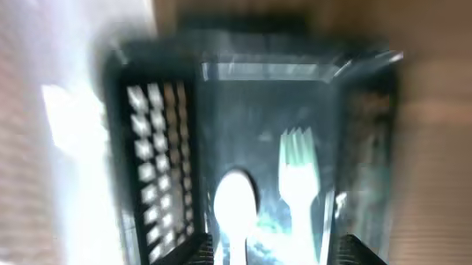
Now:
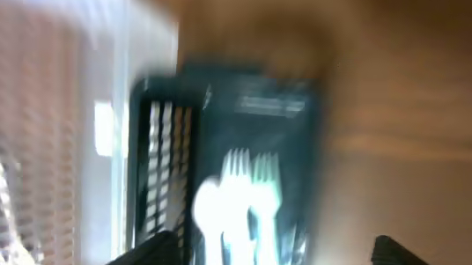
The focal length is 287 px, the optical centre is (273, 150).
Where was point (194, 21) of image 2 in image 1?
out of view
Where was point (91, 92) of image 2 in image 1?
[35, 76]
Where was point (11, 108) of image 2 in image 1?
out of view
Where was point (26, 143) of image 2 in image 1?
out of view
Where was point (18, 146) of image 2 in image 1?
out of view
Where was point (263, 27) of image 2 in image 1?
out of view
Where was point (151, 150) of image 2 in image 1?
[145, 152]
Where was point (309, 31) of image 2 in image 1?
out of view
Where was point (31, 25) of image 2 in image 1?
out of view
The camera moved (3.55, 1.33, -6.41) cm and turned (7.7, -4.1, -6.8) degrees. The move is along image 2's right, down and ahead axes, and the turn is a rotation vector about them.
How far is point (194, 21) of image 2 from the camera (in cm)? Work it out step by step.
Same point in image 1: out of view, so can't triangulate
Depth by eye ~ 26.8 cm
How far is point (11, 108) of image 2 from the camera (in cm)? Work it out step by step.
Same point in image 1: out of view, so can't triangulate
Depth by eye ~ 31.2 cm
